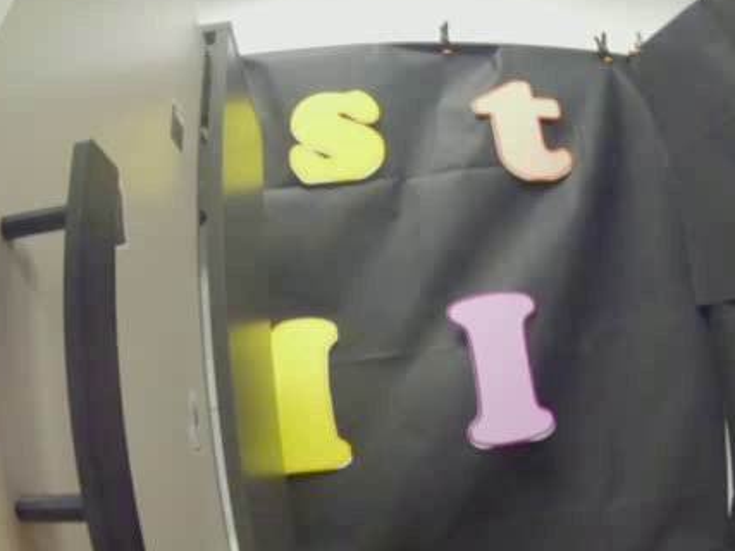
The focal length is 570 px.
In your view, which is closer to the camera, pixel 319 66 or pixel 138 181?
pixel 138 181

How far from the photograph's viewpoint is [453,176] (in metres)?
1.07

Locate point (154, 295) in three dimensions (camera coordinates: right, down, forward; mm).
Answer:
(-140, 10, 344)

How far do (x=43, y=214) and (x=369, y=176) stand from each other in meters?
0.97

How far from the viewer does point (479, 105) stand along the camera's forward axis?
3.667 feet

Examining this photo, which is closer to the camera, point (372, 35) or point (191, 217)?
point (191, 217)

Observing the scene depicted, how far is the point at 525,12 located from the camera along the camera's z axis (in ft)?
4.05

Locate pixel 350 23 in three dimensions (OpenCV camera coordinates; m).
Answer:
(-0.051, -0.732, 1.263)

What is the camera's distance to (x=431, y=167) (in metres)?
1.09

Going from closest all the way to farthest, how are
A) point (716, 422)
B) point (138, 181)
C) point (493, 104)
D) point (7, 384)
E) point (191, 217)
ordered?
point (7, 384) → point (138, 181) → point (191, 217) → point (716, 422) → point (493, 104)

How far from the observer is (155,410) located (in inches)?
12.20

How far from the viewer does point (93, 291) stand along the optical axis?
0.16 metres

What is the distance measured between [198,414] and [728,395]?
0.92m

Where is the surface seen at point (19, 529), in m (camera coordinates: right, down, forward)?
(-0.111, 0.081, 0.129)

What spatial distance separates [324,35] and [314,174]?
1.562 feet

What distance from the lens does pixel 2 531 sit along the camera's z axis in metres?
0.12

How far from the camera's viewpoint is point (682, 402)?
2.901 feet

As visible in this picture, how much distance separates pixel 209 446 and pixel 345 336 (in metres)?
0.58

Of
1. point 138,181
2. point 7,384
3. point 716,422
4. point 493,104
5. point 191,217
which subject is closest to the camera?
point 7,384

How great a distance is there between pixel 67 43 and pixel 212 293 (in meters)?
0.31

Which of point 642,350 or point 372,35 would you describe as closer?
point 642,350

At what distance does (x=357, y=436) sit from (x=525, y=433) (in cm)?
30.3

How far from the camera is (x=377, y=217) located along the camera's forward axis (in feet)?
3.53
